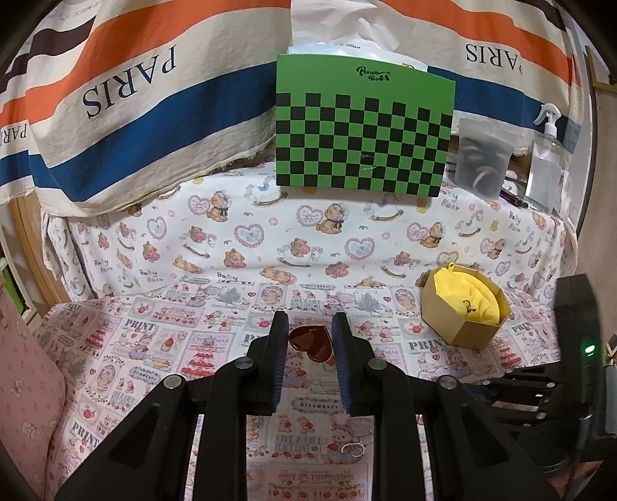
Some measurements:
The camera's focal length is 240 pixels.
Question: the depth at pixel (439, 294) in cm? A rough figure will do.
Answer: 26 cm

Question: the depth at pixel (366, 112) in cm? A rough figure will do.
Answer: 18 cm

Question: the depth at pixel (435, 184) in cm? A rough figure will do.
Answer: 21 cm

